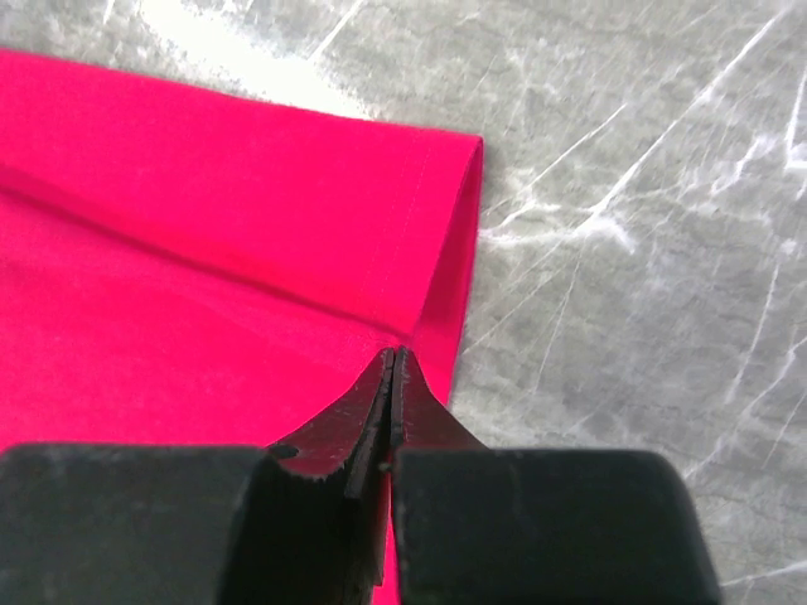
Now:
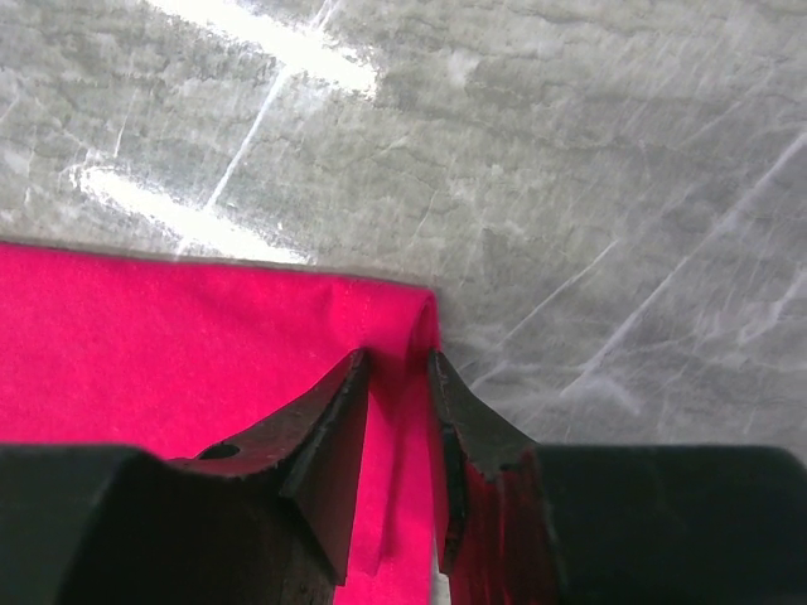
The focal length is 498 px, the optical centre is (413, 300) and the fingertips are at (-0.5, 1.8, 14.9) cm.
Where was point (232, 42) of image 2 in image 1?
out of view
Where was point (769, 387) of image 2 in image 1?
[733, 233]
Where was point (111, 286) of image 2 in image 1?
[218, 116]
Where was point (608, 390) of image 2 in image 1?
[611, 231]
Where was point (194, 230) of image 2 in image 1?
[300, 74]
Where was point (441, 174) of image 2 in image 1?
[501, 43]
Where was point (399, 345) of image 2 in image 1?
[451, 187]
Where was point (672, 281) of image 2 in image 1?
[664, 140]
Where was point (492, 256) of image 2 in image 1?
[532, 111]
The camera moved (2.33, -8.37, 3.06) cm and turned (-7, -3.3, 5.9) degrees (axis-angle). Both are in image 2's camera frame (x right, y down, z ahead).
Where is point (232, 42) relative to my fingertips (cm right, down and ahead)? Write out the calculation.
Same point in image 1: out of view, so can't triangulate
Depth ≈ 12.9 cm
Right of the camera = (x − centre x) × depth / focal length = (232 − 413) × 12.9 / 498 = -4.7 cm
Down from the camera = (y − centre y) × depth / focal length = (42 − 300) × 12.9 / 498 = -6.7 cm
From the fingertips = (right, down, depth) − fingertips = (-4.7, -6.7, 12.9) − (-0.5, 1.8, 14.9) = (-4.2, -8.5, -2.0) cm
If I closed now, would that point be between the fingertips? no
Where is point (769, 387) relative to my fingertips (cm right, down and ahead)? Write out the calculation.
Same point in image 1: (733, 233)
Lens distortion: small
Without the rotation = (733, 233) rotated by (7, 3.3, -5.9) degrees = (773, 129)
Disparity in y = 129 − 387 = -258 px
Pixels from centre = 129 − 300 = -171 px
Depth = (focal length × move down − pixels from centre × move ahead) / disparity = (498 × (-8.37) − (-171) × 3.06) / (-258) = (-4168.26 − (-523.26)) / (-258) = -3645 / (-258) = 14.1 cm
Right of the camera = (x − centre x) × depth / focal length = (769 − 413) × 14.1 / 498 = 10.1 cm
Down from the camera = (y − centre y) × depth / focal length = (387 − 300) × 14.1 / 498 = 2.5 cm
From the fingertips = (right, down, depth) − fingertips = (10.1, 2.5, 14.1) − (-0.5, 1.8, 14.9) = (10.6, 0.7, -0.8) cm
If I closed now, would that point be between the fingertips? no
